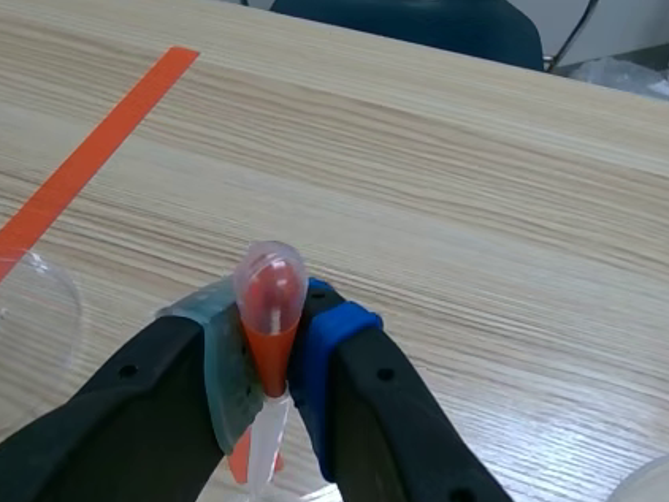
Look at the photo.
which nearer the point at (246, 106) vs the red-bulbed pipette located at (268, 289): the red-bulbed pipette located at (268, 289)
the point at (405, 222) or the point at (406, 78) nearer camera: the point at (405, 222)
depth at the point at (509, 252): 300 mm
viewer distance to the point at (617, 200): 326 mm
front-most of the point at (614, 59), the point at (224, 103): the point at (224, 103)
the point at (246, 106) ↔ the red-bulbed pipette located at (268, 289) distance: 282 mm
